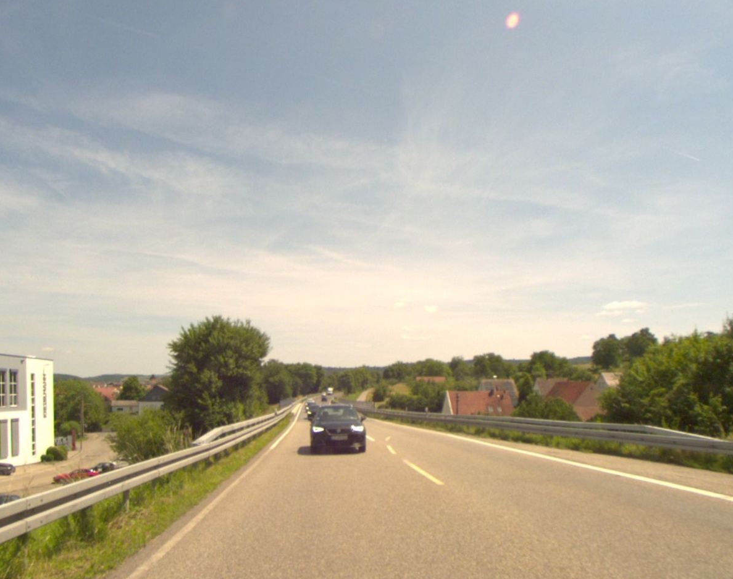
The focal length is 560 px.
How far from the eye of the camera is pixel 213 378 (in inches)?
1729

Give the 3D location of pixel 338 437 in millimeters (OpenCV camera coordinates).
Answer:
(-942, 4743, 17613)

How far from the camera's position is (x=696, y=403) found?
2440cm

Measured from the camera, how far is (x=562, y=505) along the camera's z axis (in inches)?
331

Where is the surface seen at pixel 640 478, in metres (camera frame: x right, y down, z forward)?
(5.84, 4.04, 11.91)

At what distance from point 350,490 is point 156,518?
3.93m

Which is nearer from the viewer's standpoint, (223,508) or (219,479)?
(223,508)

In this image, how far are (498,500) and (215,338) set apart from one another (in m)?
39.3

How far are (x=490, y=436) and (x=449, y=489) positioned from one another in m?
15.8

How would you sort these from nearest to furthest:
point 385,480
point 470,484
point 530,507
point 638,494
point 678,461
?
1. point 530,507
2. point 638,494
3. point 470,484
4. point 385,480
5. point 678,461

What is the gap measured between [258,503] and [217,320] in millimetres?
39934

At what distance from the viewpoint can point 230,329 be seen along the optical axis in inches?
1853

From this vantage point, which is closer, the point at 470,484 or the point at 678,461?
the point at 470,484

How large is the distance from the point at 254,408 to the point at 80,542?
4415 centimetres

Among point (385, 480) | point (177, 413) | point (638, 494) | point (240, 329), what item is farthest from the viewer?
point (240, 329)

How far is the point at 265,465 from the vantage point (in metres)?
14.4

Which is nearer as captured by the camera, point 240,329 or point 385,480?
point 385,480

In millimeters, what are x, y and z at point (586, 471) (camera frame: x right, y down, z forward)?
(5090, 4229, 12907)

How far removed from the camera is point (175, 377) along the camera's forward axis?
48491mm

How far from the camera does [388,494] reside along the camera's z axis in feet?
31.6

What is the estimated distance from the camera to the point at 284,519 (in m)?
7.70

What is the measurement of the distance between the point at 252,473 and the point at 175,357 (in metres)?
39.3

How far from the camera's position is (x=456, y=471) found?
1281 centimetres
